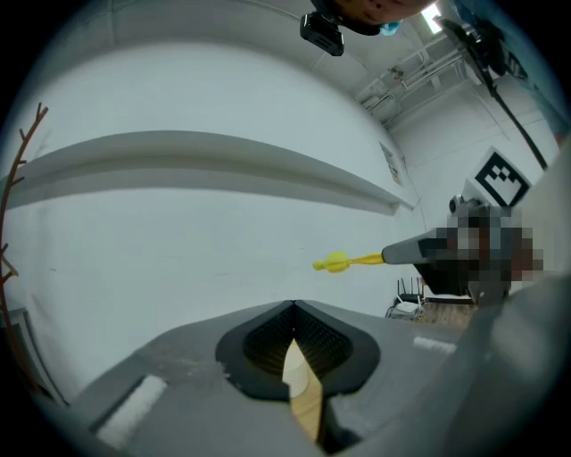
Input: the depth at pixel x=353, y=189? Tell me briefly.
Output: About 91.9 centimetres.
Input: Estimate the distance from the camera to pixel x=283, y=216. Tell me briefly.
Output: It's roughly 62.9 centimetres from the lens.
Input: Is pixel x=288, y=167 further away from the camera than pixel x=244, y=216?
Output: yes
Input: Which has the larger depth value, pixel x=395, y=228 or pixel x=342, y=226? Tell me briefly.
Output: I'd go with pixel x=395, y=228.
Input: depth of pixel x=321, y=172
Tell me briefly.
Output: 69.2 centimetres.
